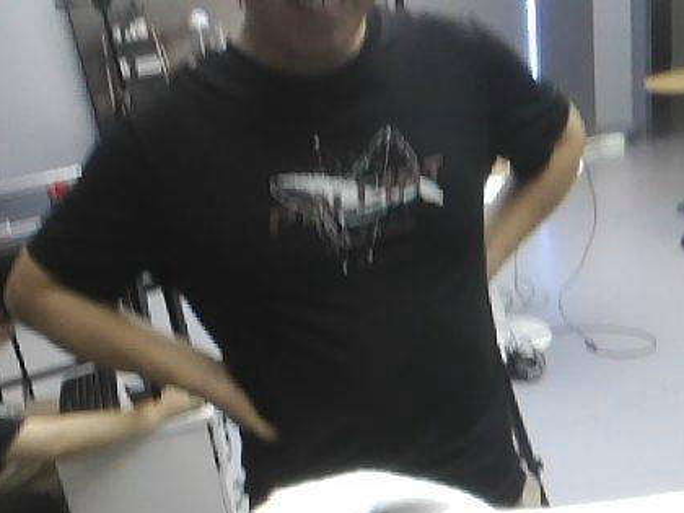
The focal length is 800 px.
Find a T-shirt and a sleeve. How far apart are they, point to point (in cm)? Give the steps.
T-shirt: at (306, 204), depth ≈ 83.2 cm
Sleeve: at (93, 243), depth ≈ 85.9 cm
Difference across the image ≈ 23.0 cm
Depth difference = 85.9 − 83.2 = 2.7 cm
Distance = √(difference across the image² + depth difference²) = √(23.0² + 2.7²) = 23.2 cm
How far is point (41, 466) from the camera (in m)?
2.027
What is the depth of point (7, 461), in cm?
174.0
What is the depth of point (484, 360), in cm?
100.1
